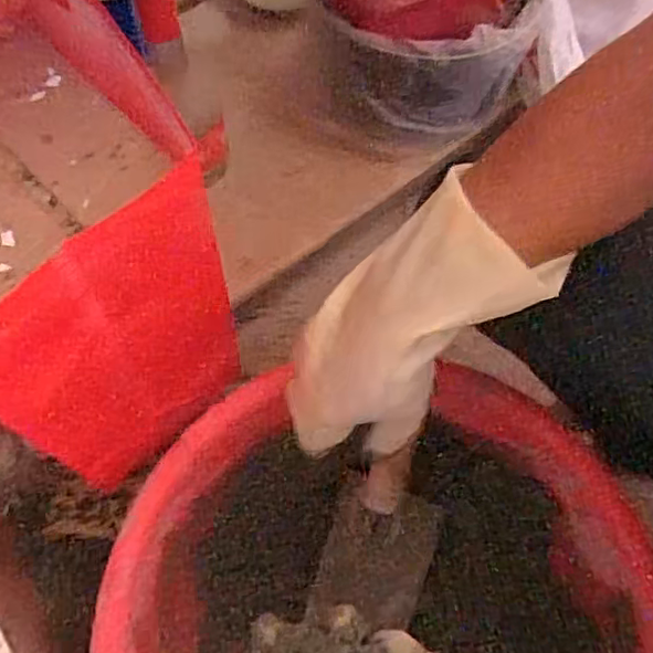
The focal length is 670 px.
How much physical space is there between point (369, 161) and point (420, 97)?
10.3cm

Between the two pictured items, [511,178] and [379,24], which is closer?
[511,178]

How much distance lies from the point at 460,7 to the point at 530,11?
7.0cm

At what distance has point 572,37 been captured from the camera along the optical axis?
69.3 cm

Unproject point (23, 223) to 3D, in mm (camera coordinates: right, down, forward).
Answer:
(-160, -55, 346)

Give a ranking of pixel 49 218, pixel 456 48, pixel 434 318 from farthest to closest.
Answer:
pixel 456 48 → pixel 434 318 → pixel 49 218

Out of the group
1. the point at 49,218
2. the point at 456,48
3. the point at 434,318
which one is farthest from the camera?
the point at 456,48

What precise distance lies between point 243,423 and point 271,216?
0.841 feet

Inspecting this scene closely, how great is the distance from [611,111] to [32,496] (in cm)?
61.0

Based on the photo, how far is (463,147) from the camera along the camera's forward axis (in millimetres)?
763

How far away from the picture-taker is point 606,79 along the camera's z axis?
398mm

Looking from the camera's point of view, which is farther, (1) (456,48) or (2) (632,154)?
(1) (456,48)

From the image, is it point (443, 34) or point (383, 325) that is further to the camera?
point (443, 34)

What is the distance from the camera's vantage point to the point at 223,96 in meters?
0.745

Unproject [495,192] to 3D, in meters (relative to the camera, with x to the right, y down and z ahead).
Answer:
(0.110, -0.088, 0.436)

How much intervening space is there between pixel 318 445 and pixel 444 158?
42.5 cm

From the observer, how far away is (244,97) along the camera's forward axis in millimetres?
751

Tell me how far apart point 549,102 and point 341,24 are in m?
0.287

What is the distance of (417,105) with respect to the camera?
2.238 ft

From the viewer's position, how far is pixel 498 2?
63.8cm

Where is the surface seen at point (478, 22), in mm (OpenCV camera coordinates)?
(150, -301, 650)

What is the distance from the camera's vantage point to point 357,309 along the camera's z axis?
0.413 m

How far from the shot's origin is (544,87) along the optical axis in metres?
0.708
